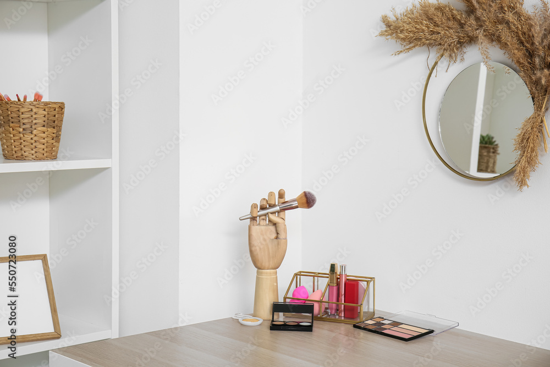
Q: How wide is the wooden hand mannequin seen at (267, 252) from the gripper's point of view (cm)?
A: About 7.6 centimetres
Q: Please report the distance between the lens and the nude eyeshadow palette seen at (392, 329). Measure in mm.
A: About 1712 millimetres
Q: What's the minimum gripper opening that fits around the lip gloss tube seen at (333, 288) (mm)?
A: About 21 millimetres
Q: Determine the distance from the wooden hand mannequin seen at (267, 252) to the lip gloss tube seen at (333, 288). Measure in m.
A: About 0.171 metres
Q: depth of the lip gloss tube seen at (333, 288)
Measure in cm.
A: About 181.9 centimetres
